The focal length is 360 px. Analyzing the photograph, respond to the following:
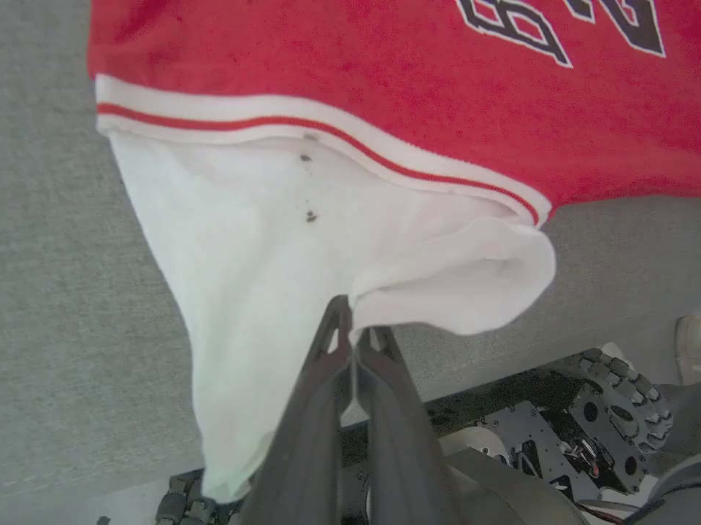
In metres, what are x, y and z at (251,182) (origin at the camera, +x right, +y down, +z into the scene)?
(-0.036, -0.029, 0.132)

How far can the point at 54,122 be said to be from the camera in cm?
11.8

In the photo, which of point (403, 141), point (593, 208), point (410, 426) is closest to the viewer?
point (410, 426)

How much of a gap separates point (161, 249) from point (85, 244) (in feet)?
0.078

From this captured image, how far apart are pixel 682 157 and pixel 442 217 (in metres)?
0.171

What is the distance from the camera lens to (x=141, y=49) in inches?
4.59

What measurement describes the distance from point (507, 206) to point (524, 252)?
43mm

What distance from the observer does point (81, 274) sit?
12.1 cm

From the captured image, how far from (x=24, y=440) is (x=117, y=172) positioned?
0.312 feet

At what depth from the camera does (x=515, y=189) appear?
0.168m

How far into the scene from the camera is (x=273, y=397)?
0.135 metres

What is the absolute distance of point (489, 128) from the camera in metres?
0.165

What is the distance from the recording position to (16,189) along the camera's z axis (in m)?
0.116

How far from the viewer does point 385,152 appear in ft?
0.492

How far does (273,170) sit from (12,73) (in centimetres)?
8.9

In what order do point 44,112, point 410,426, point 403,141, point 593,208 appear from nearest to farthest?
point 410,426, point 44,112, point 403,141, point 593,208

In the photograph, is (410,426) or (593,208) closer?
(410,426)

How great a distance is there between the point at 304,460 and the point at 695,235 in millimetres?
325

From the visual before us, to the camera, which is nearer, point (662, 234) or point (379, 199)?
point (379, 199)

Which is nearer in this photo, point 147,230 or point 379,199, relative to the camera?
point 147,230

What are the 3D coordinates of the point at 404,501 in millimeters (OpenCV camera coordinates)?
(8, 35, 52)

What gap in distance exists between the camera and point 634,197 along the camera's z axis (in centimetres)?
21.7

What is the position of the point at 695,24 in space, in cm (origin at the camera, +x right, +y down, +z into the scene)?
(23.2, -16.1, 21.4)
